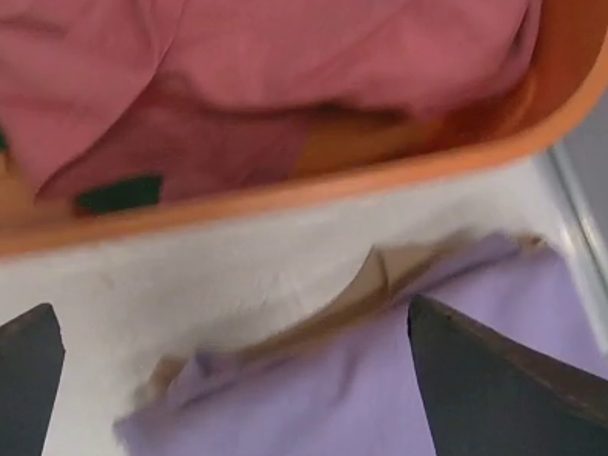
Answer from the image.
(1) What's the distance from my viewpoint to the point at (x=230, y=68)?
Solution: It's 28.5 cm away.
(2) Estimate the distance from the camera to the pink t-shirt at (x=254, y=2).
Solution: I'd estimate 27.8 cm.
